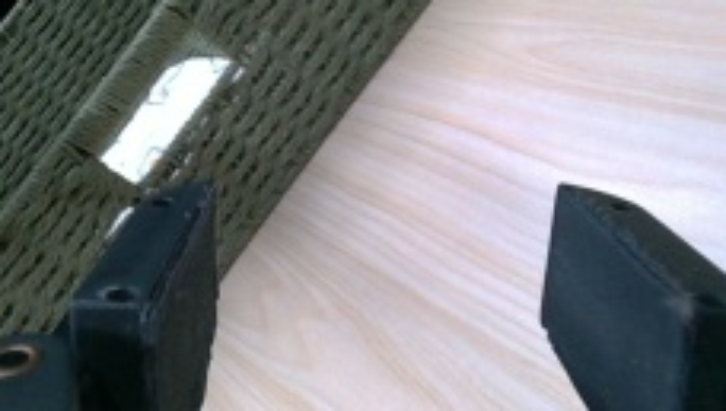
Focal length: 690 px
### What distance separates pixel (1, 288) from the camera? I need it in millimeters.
318

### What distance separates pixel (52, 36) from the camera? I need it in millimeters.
523

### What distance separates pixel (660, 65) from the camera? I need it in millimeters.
293

